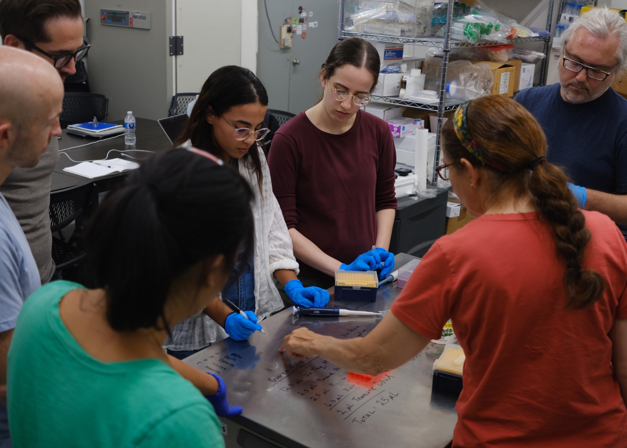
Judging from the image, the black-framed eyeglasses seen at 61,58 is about 0.6 feet long.
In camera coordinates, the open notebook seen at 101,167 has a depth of 11.8 feet.
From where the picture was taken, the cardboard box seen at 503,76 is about 12.7 feet away.
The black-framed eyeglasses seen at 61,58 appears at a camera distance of 7.6 feet.
